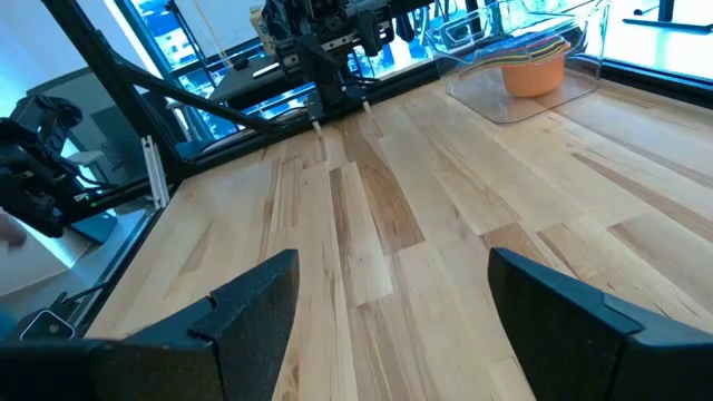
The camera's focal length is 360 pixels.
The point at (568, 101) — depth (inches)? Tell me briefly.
In camera coordinates, the point at (568, 101) has a depth of 18.8 inches.
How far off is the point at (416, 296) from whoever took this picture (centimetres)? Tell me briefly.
The camera is separated from the point at (416, 296) by 30.1 centimetres.
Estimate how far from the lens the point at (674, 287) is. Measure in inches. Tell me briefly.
The estimated depth of the point at (674, 287) from the camera is 9.2 inches.
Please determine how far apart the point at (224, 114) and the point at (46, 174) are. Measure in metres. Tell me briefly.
distance from the point at (224, 114) to the point at (46, 174) is roughly 0.375 metres
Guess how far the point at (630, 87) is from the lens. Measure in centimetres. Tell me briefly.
The distance between the lens and the point at (630, 87) is 45.5 centimetres.
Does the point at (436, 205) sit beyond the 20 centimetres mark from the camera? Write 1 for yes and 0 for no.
1
